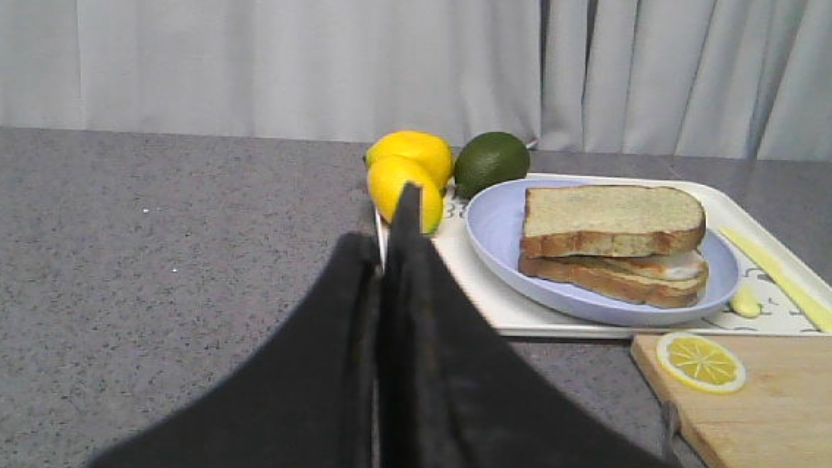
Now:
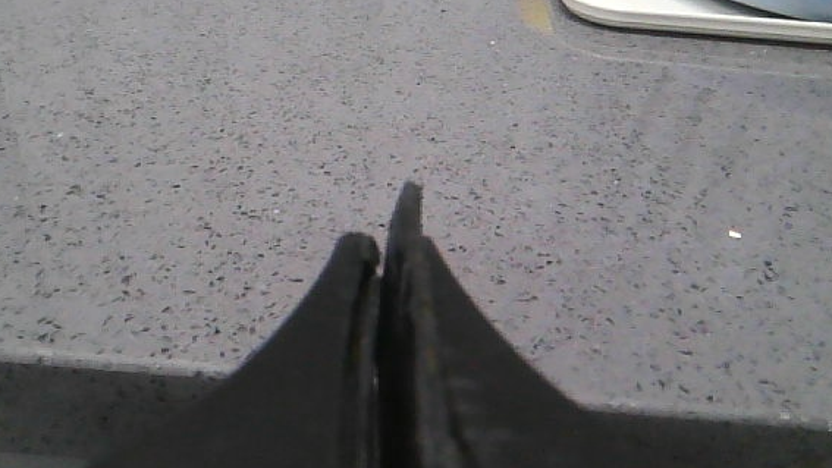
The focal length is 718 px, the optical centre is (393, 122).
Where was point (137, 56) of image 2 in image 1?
[3, 438]
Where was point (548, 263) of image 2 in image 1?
out of view
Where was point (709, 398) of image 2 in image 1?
out of view
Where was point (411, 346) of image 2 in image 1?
on the gripper
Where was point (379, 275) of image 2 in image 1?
on the gripper
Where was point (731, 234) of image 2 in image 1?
out of view
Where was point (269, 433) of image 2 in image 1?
on the gripper
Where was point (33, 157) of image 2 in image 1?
out of view
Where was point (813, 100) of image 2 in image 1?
hidden
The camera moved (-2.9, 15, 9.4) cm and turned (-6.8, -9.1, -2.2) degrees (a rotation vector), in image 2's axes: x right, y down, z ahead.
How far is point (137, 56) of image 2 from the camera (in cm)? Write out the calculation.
Same point in image 1: (3, 438)
Lens distortion: small
Corrected for the turn = (3, 438) rotated by (6.8, 9.1, 2.2) degrees = (143, 312)
Shift in y = 312 - 56 = 256 px
Pixels from centre = 312 - 122 = 190 px
Depth = (focal length * move down - pixels from centre * move ahead) / shift = (718 * 15 - 190 * 9.4) / 256 = (10770 - 1786) / 256 = 8984 / 256 = 35.1 cm
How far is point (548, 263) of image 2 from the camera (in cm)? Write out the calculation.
Same point in image 1: out of view, so can't triangulate
Estimated depth: about 23.1 cm
